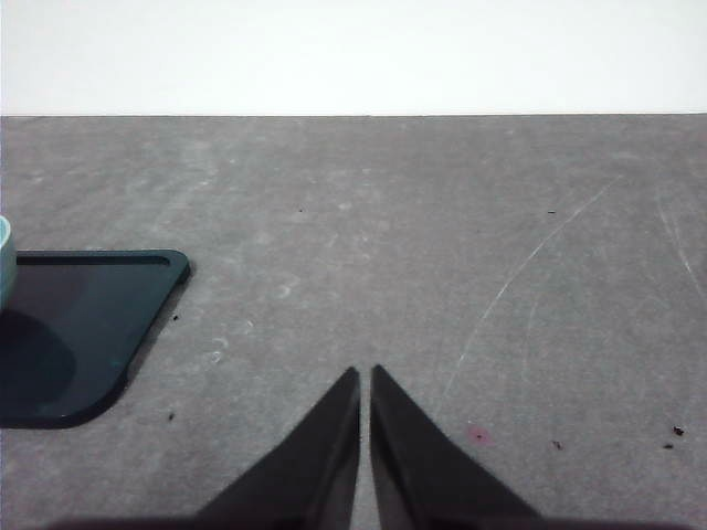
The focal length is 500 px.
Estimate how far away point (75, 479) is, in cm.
23.3
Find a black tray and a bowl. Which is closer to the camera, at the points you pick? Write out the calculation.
Black tray: pixel (82, 309), depth ~ 33.5 cm
Bowl: pixel (8, 260), depth ~ 30.3 cm
Comparison: 30.3 < 33.5
Answer: bowl
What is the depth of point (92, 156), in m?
0.583
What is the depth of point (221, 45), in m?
0.648
